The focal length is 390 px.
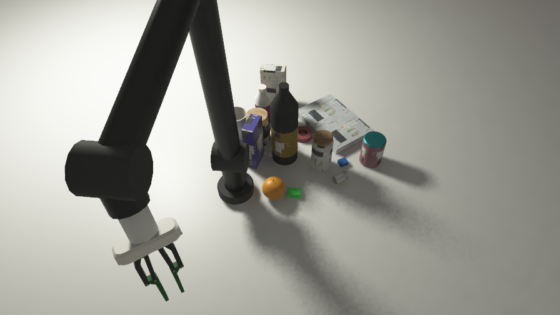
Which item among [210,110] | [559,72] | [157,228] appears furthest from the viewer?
[559,72]

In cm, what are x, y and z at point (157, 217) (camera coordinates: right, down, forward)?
(-38.1, 18.7, 122.3)

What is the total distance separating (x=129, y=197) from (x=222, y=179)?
687mm

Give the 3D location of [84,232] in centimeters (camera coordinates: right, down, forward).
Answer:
(-59.2, 22.7, 119.4)

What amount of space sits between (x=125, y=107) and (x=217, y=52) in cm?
29.0

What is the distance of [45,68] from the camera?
174.5cm

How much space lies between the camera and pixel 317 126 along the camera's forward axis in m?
1.433

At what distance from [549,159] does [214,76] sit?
3.872ft

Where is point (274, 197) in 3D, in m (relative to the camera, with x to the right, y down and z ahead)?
(-0.018, 0.123, 1.221)

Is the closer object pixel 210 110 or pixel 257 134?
pixel 210 110

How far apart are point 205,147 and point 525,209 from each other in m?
1.064

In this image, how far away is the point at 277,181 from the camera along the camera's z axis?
122.3cm

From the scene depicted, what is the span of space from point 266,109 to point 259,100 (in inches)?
1.74

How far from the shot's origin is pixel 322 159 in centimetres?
127.8

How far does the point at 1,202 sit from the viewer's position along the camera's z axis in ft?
4.177

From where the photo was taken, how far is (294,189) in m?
1.263

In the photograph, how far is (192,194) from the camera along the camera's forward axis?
1.278 metres

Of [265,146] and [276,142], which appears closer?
[276,142]

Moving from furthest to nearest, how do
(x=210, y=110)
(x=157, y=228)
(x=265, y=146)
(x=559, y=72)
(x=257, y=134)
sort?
(x=559, y=72), (x=265, y=146), (x=257, y=134), (x=210, y=110), (x=157, y=228)

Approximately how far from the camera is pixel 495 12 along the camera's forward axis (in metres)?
1.982

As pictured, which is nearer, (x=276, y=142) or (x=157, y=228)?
(x=157, y=228)

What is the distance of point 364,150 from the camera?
1.289 metres

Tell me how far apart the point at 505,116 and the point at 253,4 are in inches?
52.23
